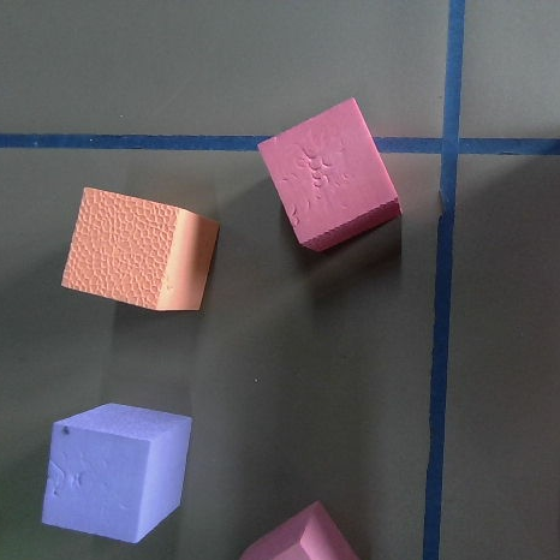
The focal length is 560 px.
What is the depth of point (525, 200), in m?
0.348
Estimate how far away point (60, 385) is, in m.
0.385
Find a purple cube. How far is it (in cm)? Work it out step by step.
Location: (118, 456)
Edges: (49, 462), (182, 482)
Apparent size = sqrt((182 - 49)**2 + (482 - 462)**2) = 134 px
True size ~ 8.1 cm
Distance from the camera = focal length * true size / apparent size = 560 * 8.1 / 134 = 33.9 cm
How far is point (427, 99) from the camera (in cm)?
35.7
